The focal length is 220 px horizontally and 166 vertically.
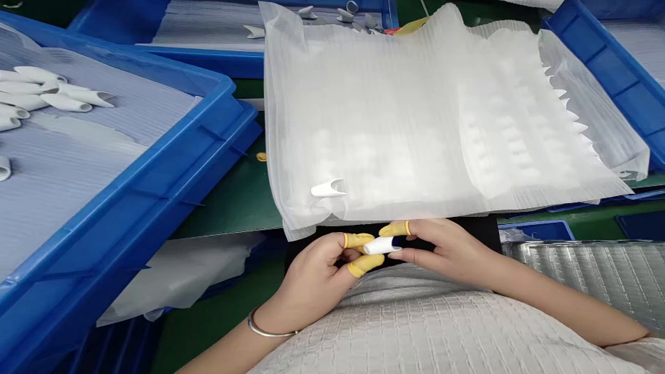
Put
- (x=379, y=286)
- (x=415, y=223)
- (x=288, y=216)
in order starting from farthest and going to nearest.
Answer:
(x=379, y=286), (x=288, y=216), (x=415, y=223)

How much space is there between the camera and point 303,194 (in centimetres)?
26.9

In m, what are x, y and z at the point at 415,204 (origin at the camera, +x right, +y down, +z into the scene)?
(0.094, 0.027, 0.239)

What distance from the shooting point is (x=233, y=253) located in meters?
0.79

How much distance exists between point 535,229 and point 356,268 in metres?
1.04

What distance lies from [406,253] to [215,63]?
560 millimetres

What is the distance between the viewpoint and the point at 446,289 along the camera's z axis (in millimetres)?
239

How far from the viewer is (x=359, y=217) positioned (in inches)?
9.54

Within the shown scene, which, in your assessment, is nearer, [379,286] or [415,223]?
[415,223]

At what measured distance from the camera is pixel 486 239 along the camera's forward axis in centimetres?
36.0

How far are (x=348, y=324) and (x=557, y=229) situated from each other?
1068mm

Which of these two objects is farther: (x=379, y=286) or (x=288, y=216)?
(x=379, y=286)

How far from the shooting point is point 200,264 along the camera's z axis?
0.82 meters

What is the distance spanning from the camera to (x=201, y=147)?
0.36 metres

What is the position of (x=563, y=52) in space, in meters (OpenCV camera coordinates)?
(0.382, -0.304, 0.294)

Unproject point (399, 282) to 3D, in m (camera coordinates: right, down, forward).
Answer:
(0.090, 0.171, 0.286)

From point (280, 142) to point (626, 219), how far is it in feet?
6.07

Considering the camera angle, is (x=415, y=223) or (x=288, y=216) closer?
(x=415, y=223)

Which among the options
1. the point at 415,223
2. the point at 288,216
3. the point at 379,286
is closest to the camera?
the point at 415,223

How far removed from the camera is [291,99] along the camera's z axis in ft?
1.04

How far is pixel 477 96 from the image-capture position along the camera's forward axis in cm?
29.9

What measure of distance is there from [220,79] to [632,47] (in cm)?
87.8

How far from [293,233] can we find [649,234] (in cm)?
192.0
